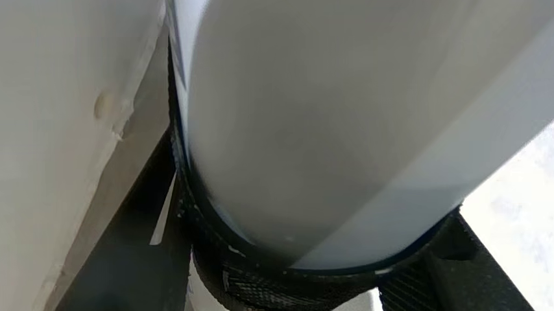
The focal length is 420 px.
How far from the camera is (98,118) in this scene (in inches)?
9.50

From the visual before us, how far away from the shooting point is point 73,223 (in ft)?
0.76

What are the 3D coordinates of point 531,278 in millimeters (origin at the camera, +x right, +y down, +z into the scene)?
(160, 77, 276)

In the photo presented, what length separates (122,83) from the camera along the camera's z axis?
25.7cm

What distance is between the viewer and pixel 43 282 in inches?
8.64

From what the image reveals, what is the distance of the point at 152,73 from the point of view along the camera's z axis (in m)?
0.28

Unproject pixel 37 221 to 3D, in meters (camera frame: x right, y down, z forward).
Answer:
(-0.127, 0.035, 0.210)

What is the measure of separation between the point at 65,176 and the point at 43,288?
0.206 ft

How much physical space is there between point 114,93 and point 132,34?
42 mm

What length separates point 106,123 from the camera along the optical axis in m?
0.25

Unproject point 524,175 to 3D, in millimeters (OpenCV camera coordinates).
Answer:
(169, 13, 299)

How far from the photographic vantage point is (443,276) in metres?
0.08

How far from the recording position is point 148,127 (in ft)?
0.86

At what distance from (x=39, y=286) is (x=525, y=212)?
0.30 m

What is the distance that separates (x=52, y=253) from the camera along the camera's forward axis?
0.22 m

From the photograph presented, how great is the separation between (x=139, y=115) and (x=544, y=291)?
0.920 feet
